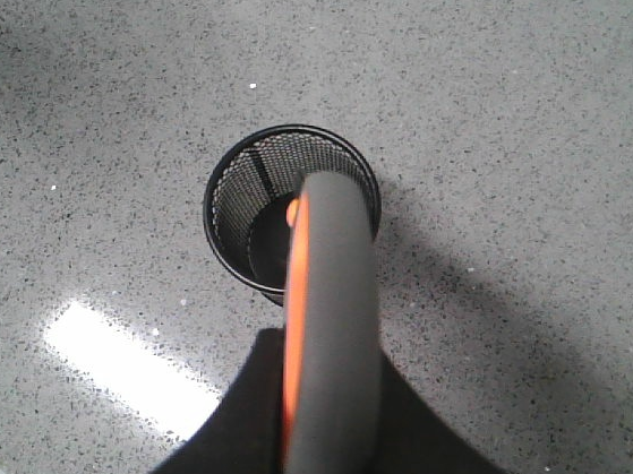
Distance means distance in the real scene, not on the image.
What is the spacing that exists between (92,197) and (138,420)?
0.498 ft

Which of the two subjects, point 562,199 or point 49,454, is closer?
point 49,454

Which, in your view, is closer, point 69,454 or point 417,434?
point 417,434

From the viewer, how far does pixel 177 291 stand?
36.5cm

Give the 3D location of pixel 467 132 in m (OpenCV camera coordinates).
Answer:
(0.104, -0.072, 0.383)

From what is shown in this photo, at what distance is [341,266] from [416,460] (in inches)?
1.00

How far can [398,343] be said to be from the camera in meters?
0.349

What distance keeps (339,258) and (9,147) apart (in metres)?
0.397

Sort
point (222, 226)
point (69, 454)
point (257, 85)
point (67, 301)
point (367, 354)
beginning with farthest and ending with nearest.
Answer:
point (257, 85) → point (67, 301) → point (69, 454) → point (222, 226) → point (367, 354)

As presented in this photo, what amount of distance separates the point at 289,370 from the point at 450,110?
345 mm

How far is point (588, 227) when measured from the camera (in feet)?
1.186

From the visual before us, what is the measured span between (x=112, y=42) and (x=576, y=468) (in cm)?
42.2

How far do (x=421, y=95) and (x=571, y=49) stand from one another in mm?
113

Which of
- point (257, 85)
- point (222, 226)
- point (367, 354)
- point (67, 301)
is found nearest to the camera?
point (367, 354)

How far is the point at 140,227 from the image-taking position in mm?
377

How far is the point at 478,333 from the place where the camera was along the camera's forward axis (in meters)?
0.348

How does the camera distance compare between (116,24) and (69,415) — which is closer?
(69,415)

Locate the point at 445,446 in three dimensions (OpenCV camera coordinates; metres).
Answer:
(0.016, 0.027, 0.072)

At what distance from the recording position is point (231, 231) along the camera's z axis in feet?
1.042

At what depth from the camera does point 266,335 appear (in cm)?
10.9

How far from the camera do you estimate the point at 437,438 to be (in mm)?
74

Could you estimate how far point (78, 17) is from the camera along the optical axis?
1.390ft

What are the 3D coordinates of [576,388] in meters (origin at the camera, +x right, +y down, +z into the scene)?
(0.155, 0.090, 0.336)
